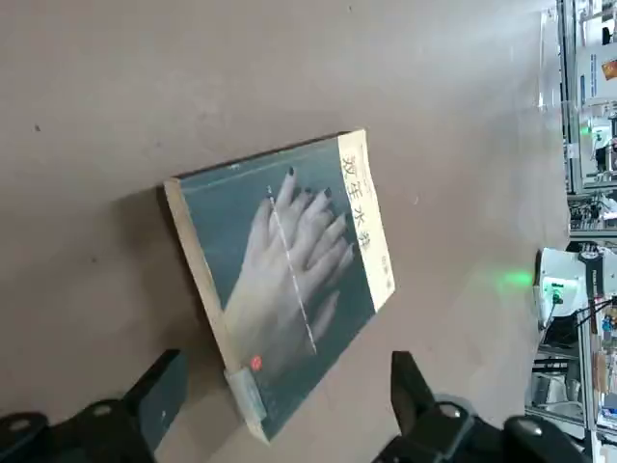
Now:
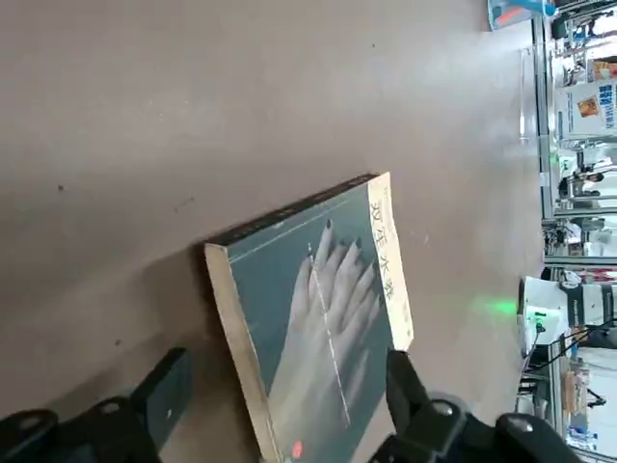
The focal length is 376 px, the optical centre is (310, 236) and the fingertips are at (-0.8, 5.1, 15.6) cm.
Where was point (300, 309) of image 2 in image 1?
[259, 243]
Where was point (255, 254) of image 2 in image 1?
[211, 189]
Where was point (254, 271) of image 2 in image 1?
[210, 204]
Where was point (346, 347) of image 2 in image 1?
[312, 285]
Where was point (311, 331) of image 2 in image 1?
[272, 264]
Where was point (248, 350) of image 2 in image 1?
[204, 268]
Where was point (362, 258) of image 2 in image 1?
[332, 208]
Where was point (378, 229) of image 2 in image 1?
[352, 182]
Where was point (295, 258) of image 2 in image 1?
[253, 198]
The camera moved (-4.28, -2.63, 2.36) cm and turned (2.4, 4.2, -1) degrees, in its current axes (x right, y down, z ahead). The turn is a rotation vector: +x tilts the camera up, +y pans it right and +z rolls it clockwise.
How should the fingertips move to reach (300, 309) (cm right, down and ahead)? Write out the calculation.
In image 1: (259, 243)
Lens distortion: small
With the camera's turn undone = (259, 243) rotated by (-2.4, -4.2, 1) degrees = (230, 258)
Shift in x = 230 - 300 = -70 px
Pixels from centre = 230 - 310 = -80 px
Depth = (focal length * move right - pixels from centre * move ahead) / shift = (376 * (-4.28) - (-80) * 2.36) / (-70) = (-1609.28 - (-188.8)) / (-70) = -1420.48 / (-70) = 20.3 cm
Right of the camera = (x - centre x) * depth / focal length = (300 - 310) * 20.3 / 376 = -0.5 cm
Down from the camera = (y - centre y) * depth / focal length = (309 - 236) * 20.3 / 376 = 3.9 cm
Offset = (right, down, depth) - fingertips = (-0.5, 3.9, 20.3) - (-0.8, 5.1, 15.6) = (0.3, -1.2, 4.7) cm
Between the fingers? no
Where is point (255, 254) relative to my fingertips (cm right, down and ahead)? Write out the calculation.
In image 1: (211, 189)
Lens distortion: small
With the camera's turn undone = (211, 189) rotated by (-2.4, -4.2, 1) degrees = (182, 202)
Shift in x = 182 - 255 = -73 px
Pixels from centre = 182 - 310 = -128 px
Depth = (focal length * move right - pixels from centre * move ahead) / shift = (376 * (-4.28) - (-128) * 2.36) / (-73) = (-1609.28 - (-302.08)) / (-73) = -1307.2 / (-73) = 17.9 cm
Right of the camera = (x - centre x) * depth / focal length = (255 - 310) * 17.9 / 376 = -2.6 cm
Down from the camera = (y - centre y) * depth / focal length = (254 - 236) * 17.9 / 376 = 0.9 cm
Offset = (right, down, depth) - fingertips = (-2.6, 0.9, 17.9) - (-0.8, 5.1, 15.6) = (-1.8, -4.2, 2.3) cm
Between the fingers? no
